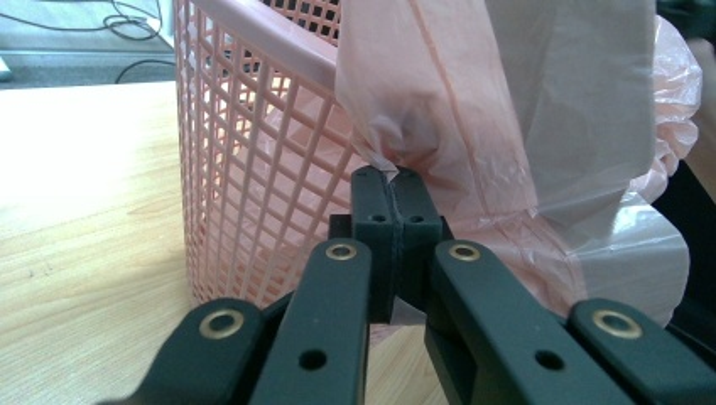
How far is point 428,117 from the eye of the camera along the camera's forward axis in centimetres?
11.1

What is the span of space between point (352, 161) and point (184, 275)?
242 mm

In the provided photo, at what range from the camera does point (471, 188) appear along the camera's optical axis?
0.12m

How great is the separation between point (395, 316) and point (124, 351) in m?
0.25

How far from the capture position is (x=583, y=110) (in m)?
0.11

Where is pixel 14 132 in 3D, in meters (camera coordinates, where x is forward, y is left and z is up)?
(0.348, 0.328, 0.067)

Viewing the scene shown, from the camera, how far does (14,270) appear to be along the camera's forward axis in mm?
263

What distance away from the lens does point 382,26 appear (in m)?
0.10

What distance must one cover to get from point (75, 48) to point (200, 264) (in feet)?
5.95

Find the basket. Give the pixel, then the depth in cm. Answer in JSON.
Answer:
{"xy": [254, 184], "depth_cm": 16.7}

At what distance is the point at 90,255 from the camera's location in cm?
29.2

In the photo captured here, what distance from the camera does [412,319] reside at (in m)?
0.09

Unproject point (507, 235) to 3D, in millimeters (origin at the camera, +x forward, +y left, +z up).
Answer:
(133, -54, -12)

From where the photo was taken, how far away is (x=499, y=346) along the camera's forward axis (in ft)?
0.17

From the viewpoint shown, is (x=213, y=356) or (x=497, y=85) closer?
(x=213, y=356)

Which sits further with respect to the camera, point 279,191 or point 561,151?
point 279,191

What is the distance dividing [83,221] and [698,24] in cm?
52.0

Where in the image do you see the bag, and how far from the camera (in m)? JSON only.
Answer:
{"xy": [507, 127], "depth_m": 0.111}

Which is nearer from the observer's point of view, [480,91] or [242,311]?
[242,311]
